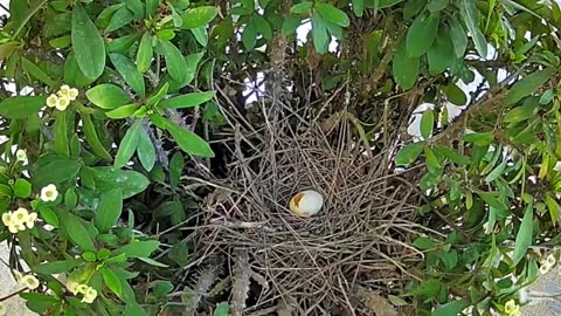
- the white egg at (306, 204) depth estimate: 993 mm
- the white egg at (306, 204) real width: 23 mm
